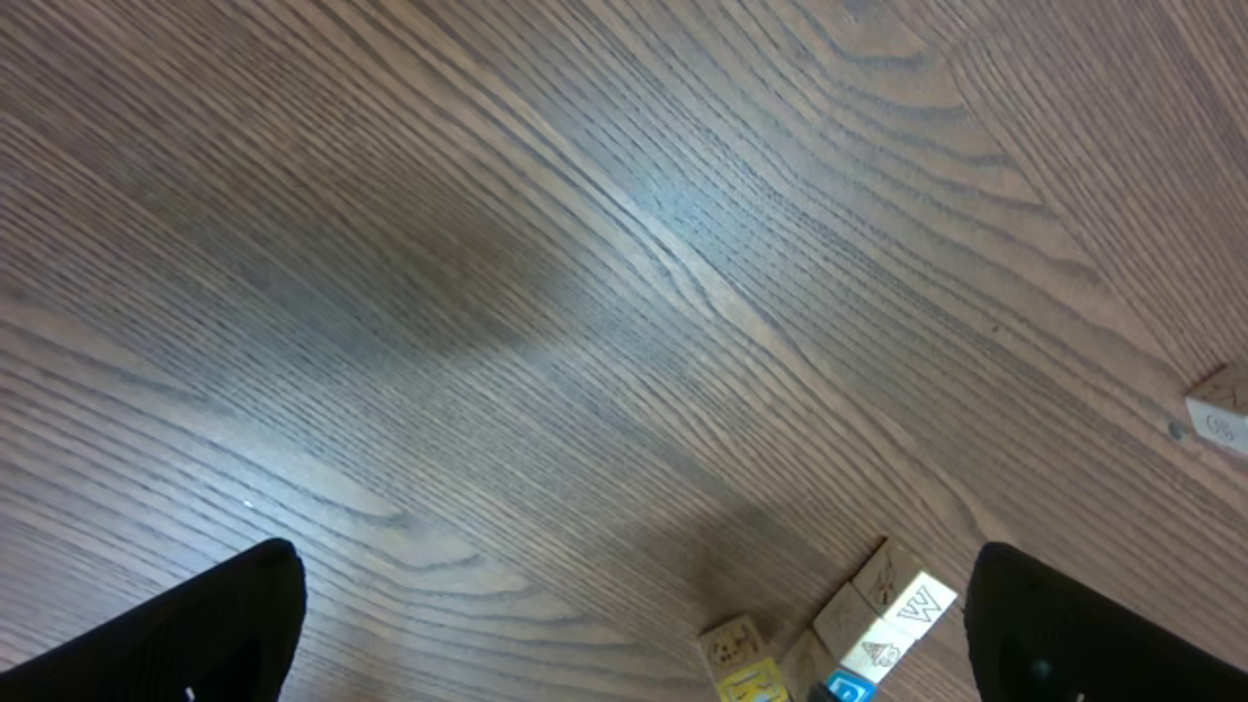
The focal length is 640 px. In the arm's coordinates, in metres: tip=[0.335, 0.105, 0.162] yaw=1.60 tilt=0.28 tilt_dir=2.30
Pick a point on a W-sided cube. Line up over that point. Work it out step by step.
W-sided cube: pixel (1219, 396)
Going straight down, the gripper lands at: (536, 321)
Offset right in the image: about 0.352 m
Offset up in the image: about -0.051 m
Image right, in the arm's axes = (cos(yaw), sin(yaw)) = (cos(1.60), sin(1.60)) = (-0.029, 1.000)
Image up, in the arm's axes = (-sin(yaw), cos(yaw)) = (-1.000, -0.029)
Move = offset right * image right + offset up * image up = 0.352 * (-0.029, 1.000) + (-0.051) * (-1.000, -0.029) = (0.041, 0.353) m
New position = tip + move = (0.335, 0.105) + (0.041, 0.353) = (0.376, 0.458) m
Length of the move = sqrt(0.041^2 + 0.353^2) = 0.355 m
Lined up already (within 0.02 m)? 0.355 >= 0.02, so no
